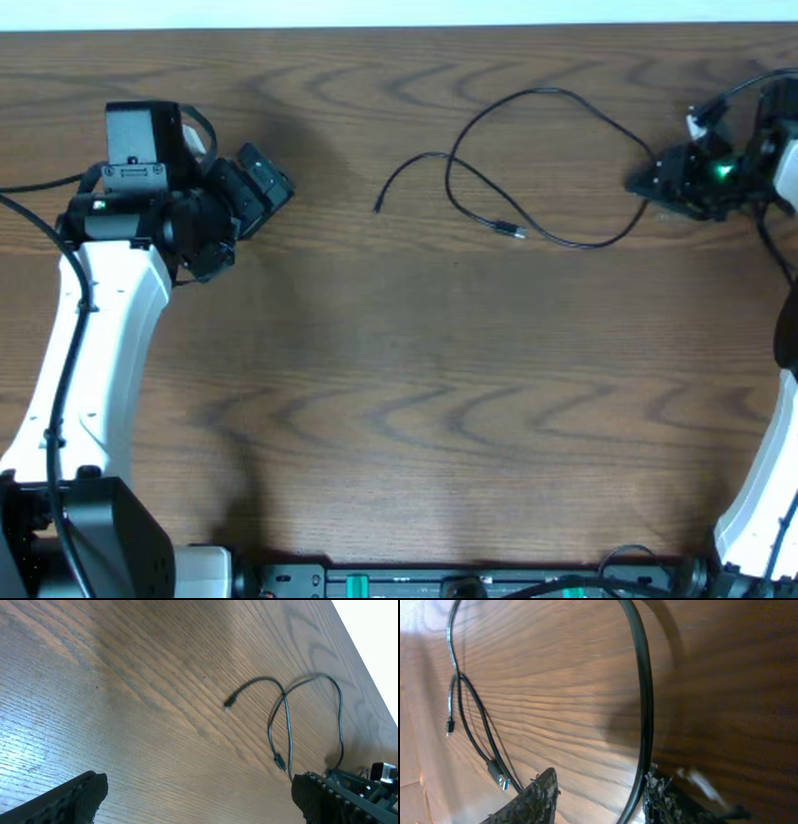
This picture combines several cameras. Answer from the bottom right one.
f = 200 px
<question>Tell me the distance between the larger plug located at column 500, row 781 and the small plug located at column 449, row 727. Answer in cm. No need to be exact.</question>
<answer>Somewhere around 18 cm.</answer>
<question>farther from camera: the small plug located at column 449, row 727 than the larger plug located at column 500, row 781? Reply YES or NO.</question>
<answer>YES</answer>
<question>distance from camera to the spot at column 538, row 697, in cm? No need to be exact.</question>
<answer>14 cm from the camera.</answer>
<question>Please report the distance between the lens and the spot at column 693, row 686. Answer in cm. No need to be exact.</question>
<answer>Its depth is about 7 cm.</answer>
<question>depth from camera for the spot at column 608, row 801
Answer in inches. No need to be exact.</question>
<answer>I'd say 4 in.</answer>
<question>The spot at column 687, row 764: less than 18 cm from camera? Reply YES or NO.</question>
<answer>YES</answer>
